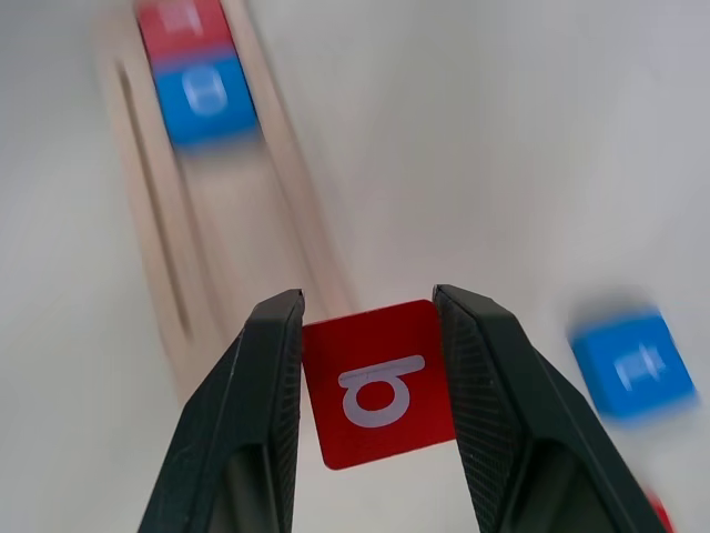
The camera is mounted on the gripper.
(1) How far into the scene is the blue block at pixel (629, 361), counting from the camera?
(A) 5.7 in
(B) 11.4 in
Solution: A
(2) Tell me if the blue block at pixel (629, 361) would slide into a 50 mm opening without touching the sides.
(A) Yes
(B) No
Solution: A
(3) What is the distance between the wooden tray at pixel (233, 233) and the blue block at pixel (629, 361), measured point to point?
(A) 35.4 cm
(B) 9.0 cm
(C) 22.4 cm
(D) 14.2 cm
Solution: D
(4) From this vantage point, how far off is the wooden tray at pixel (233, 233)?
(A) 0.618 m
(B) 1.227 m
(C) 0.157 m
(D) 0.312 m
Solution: C
